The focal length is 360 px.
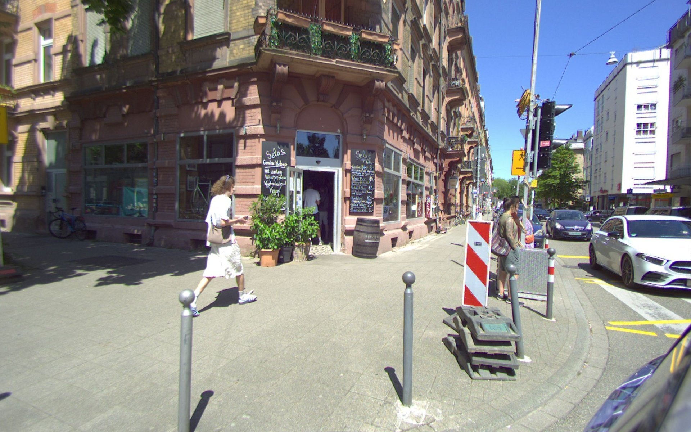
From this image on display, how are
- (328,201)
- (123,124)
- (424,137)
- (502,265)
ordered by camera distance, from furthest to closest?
1. (424,137)
2. (123,124)
3. (328,201)
4. (502,265)

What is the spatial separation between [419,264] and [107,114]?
991 cm

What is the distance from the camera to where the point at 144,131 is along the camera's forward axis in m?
9.82

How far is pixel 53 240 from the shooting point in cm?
1128

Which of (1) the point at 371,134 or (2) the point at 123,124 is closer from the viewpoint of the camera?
(1) the point at 371,134

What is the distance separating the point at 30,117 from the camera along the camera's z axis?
12.5m

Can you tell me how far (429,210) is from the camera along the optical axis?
54.4 feet

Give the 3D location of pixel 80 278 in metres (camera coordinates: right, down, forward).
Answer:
(-4.59, 1.13, 6.30)

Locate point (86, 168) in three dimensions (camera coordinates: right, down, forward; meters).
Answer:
(-8.02, -1.32, 11.28)

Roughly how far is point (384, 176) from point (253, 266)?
20.3 feet

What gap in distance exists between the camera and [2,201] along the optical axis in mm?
13351

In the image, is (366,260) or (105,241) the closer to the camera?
(366,260)

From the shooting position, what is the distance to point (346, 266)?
302 inches

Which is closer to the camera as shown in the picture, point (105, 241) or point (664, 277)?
point (664, 277)

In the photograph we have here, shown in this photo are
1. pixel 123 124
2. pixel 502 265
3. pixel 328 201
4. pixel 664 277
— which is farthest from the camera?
pixel 123 124

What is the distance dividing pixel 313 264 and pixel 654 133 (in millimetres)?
49416

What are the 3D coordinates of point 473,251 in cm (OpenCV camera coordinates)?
(152, 44, 409)

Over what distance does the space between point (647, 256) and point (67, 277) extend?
10.6 metres

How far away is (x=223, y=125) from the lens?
341 inches

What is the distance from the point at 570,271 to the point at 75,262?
456 inches

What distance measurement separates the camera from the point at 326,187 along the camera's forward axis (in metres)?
9.30

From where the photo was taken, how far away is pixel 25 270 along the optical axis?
6.92 metres

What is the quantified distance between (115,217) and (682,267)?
13385 mm
